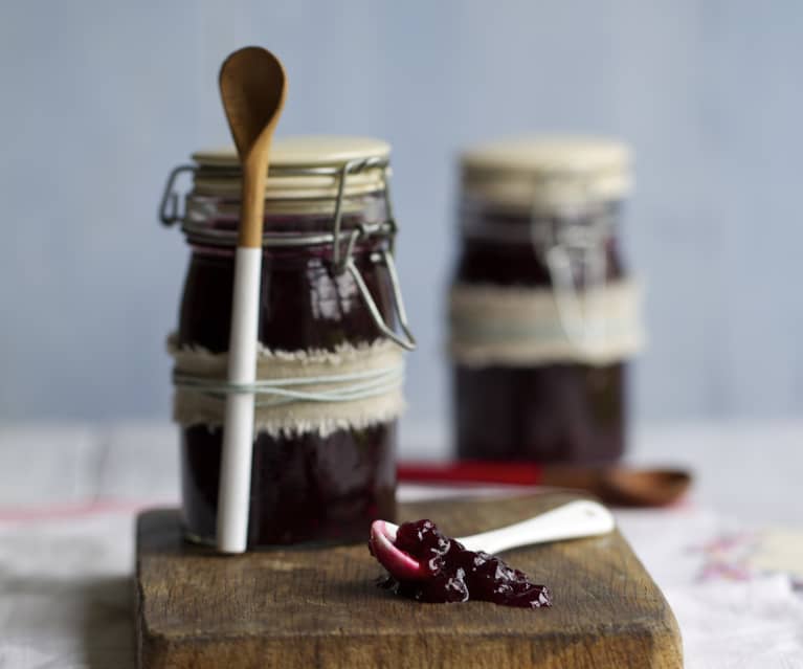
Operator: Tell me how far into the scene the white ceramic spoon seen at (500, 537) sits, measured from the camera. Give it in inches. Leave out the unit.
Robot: 31.7
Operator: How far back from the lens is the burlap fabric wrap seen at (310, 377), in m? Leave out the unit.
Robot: 0.806
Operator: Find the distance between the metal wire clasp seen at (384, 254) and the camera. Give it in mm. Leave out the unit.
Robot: 829
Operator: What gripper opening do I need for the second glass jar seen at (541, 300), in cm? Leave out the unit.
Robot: 9.6
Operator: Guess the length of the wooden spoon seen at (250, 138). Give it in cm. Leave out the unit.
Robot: 18.1
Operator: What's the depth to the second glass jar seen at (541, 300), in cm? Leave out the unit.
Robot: 112.9
